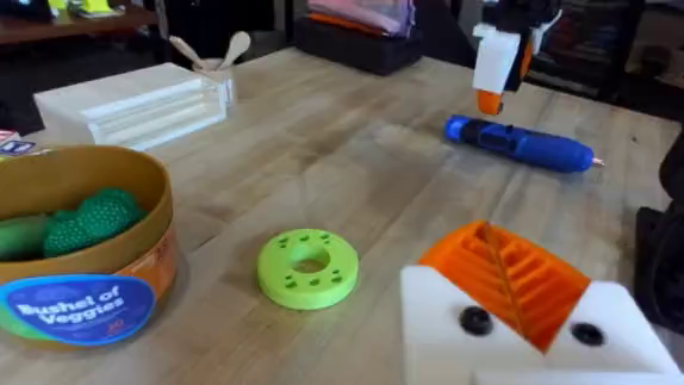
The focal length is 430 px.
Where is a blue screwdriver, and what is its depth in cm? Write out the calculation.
Pixel: (520, 138)
Edges: (445, 127), (596, 162)
Apparent span = √((596 - 445)² + (162 - 127)²) = 155 px
Actual span ≈ 21.2 cm
Distance from the camera = focal length · actual span / apparent span = 430 · 21.2 / 155 = 58.8 cm
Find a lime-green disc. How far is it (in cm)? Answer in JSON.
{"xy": [309, 267], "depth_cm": 39.4}
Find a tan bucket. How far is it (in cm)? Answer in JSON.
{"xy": [84, 303], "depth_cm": 27.3}
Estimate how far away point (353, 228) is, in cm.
45.8
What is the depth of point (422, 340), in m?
0.112
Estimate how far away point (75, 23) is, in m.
1.288
